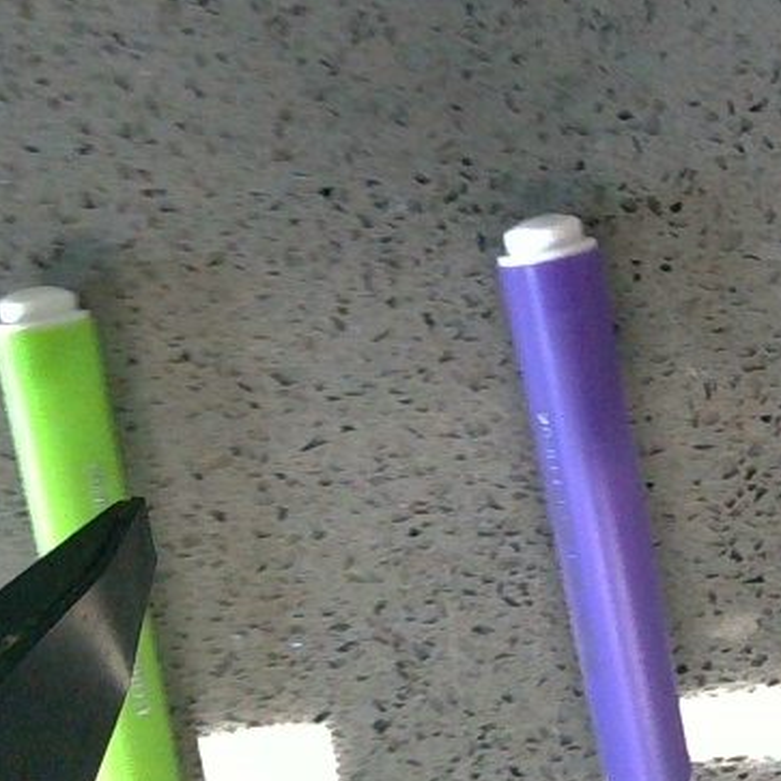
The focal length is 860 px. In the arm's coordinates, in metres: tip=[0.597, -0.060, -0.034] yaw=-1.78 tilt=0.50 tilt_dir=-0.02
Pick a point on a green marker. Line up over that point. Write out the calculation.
Green marker: at (48, 351)
Going straight down, the gripper lands at: (483, 474)
Gap right in the picture ≈ -0.068 m
Gap up in the picture ≈ 0.019 m
Picture right, in the arm's axes = (cos(yaw), sin(yaw)) = (cos(-1.78), sin(-1.78)) = (-0.208, -0.978)
Picture up, in the arm's axes = (-sin(yaw), cos(yaw)) = (0.978, -0.208)
Move = gap right * picture right + gap up * picture up = -0.068 * (-0.208, -0.978) + 0.019 * (0.978, -0.208) = (0.033, 0.063) m
Goal = tip + move = (0.597, -0.060) + (0.033, 0.063) = (0.630, 0.003) m
Length of the move = sqrt(0.033^2 + 0.063^2) = 0.071 m
Already lined up (within 0.02 m)? 0.071 >= 0.02, so no
